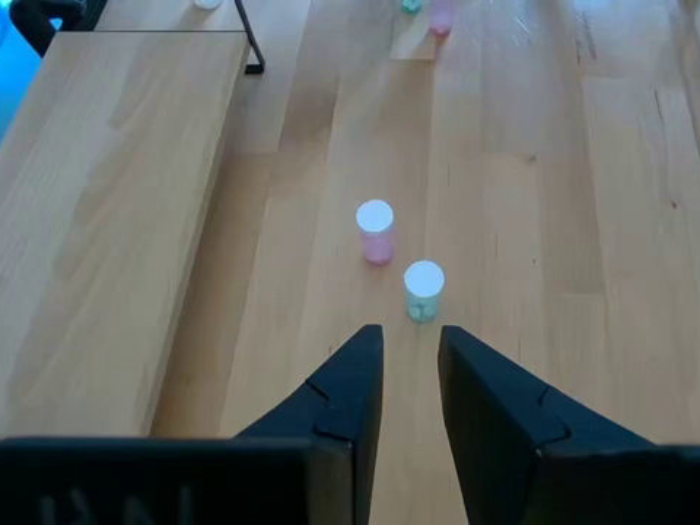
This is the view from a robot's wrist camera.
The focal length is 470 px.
Question: Please identify which of the point at (x=38, y=464) and the point at (x=312, y=414) is nearest the camera.
Answer: point at (x=38, y=464)

Question: The point at (x=455, y=292) and the point at (x=38, y=464): distance in inches? Leave out the unit.
Answer: 13.9

Question: What distance separates the point at (x=455, y=292) from the camera in inches? Leave out the unit.
Answer: 14.6

Question: Distance of the point at (x=225, y=115) from the lens in inches? Leave out the unit.
Answer: 16.2

Question: Depth to the point at (x=216, y=83), please. Answer in inches. Leave out the unit.
Answer: 16.8

Question: Compute the depth of the point at (x=495, y=175) in camera coordinates. Answer in inches. Leave out the unit.
Answer: 16.2

Question: Work out how far the point at (x=54, y=152) is from the camera's viewpoint. Answer in inches. Leave out the unit.
Answer: 16.2

